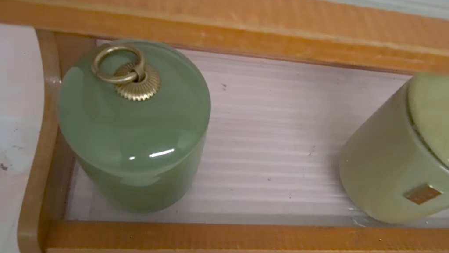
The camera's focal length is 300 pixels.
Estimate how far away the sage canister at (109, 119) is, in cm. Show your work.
Actual size: about 7.0 cm
Edge pixels: (57, 108), (204, 140)
Size in pixels = sqrt((204 - 57)^2 + (140 - 108)^2) = 150 px
Depth = focal length * actual size / size in pixels = 300 * 7.0 / 150 = 14.0 cm
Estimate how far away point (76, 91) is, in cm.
13.8
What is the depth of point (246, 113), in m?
0.258
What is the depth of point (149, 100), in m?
0.139
